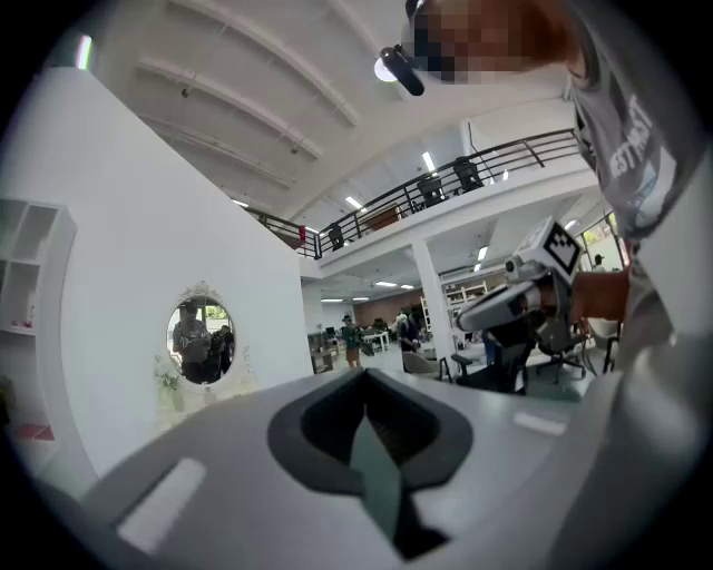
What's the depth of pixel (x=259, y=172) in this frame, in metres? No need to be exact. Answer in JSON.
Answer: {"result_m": 4.4}
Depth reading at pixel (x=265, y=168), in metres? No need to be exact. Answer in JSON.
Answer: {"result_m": 4.5}
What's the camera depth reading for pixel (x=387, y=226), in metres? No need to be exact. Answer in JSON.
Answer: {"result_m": 3.3}
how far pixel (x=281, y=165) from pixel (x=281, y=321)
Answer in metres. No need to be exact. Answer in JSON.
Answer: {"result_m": 5.6}
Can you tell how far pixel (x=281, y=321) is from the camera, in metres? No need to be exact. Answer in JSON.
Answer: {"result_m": 1.4}
